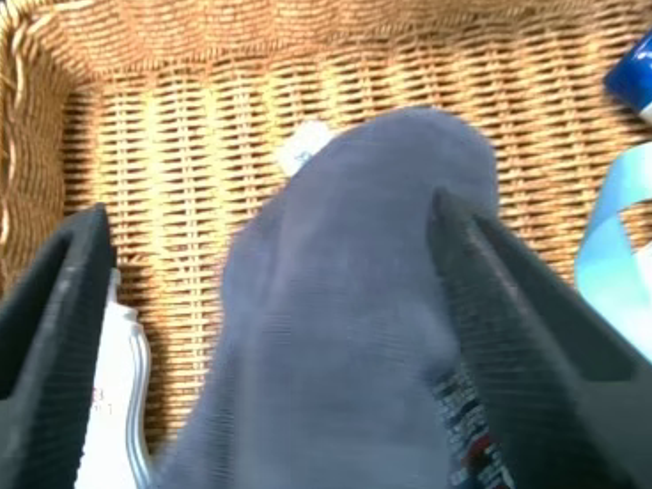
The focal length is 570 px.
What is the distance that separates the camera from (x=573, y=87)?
275mm

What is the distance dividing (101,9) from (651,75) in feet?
0.722

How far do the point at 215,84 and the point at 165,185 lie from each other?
56 millimetres

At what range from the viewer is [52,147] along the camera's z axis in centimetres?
24.1

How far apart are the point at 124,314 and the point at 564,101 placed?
8.31 inches

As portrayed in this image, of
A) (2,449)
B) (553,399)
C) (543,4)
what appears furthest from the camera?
(543,4)

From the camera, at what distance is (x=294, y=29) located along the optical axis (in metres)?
0.258

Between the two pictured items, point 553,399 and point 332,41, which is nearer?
point 553,399

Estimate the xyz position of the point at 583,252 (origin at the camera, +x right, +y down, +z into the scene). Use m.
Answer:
(0.070, 0.002, 0.174)

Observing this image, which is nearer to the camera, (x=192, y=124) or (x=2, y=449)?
(x=2, y=449)

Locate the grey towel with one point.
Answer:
(351, 326)

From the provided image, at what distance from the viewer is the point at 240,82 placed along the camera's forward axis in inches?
10.67

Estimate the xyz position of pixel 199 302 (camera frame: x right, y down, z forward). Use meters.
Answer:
(-0.056, 0.025, 0.246)

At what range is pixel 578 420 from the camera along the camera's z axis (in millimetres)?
78

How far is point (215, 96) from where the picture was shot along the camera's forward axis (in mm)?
269

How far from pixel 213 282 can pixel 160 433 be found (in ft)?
0.220

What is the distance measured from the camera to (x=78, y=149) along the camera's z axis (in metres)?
0.259

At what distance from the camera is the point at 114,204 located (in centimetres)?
25.5
